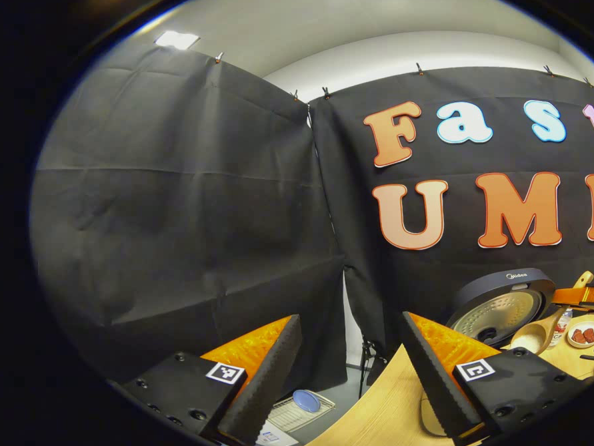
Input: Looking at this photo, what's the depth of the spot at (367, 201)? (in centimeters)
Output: It's 99.1 centimeters away.
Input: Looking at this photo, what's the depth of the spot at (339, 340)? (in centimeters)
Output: It's 110.9 centimeters away.
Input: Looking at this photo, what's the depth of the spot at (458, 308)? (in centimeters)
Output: It's 23.6 centimeters away.
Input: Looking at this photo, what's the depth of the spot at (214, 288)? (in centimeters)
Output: It's 52.6 centimeters away.
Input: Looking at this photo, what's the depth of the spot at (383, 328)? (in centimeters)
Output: It's 104.8 centimeters away.
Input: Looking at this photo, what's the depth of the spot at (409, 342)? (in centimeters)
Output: It's 10.5 centimeters away.
